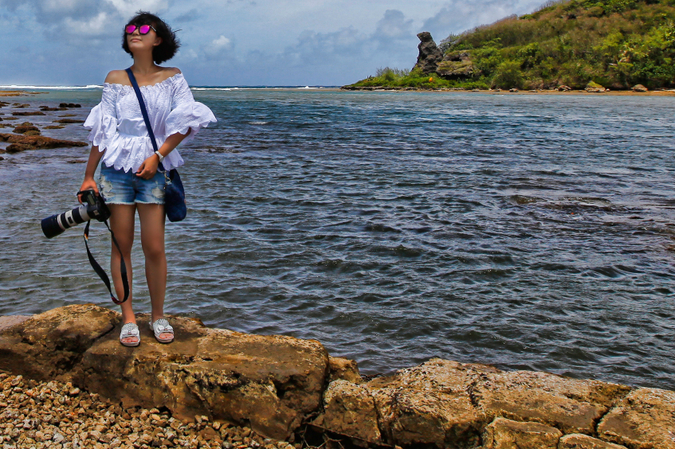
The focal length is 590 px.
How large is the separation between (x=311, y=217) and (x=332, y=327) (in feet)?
16.1

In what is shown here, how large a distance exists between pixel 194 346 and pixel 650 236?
7666mm

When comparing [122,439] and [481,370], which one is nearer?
[122,439]

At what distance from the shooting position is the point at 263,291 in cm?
706

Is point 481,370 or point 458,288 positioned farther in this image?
point 458,288

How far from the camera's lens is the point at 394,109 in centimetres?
5394

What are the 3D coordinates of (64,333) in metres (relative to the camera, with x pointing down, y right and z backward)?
(0.82, -2.08, -4.61)

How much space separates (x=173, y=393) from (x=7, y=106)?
54.1m

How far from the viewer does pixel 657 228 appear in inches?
386

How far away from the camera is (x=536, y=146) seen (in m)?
21.9

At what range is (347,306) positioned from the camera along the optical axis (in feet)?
21.8

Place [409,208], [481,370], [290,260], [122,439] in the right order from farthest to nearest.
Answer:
[409,208] → [290,260] → [481,370] → [122,439]

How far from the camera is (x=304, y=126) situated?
34.4 meters

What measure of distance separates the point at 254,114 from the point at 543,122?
949 inches

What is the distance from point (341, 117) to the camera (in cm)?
4300

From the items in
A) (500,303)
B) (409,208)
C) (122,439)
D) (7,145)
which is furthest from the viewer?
(7,145)

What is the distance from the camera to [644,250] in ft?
28.3

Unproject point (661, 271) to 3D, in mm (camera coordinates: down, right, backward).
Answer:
(567, 4145, -7753)

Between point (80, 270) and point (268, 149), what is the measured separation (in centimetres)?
1550

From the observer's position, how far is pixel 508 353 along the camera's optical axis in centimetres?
558

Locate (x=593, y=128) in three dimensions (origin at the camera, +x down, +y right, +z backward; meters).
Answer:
(-4.82, 12.69, -29.22)

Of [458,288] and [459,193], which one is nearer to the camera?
[458,288]

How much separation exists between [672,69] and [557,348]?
85.4 metres
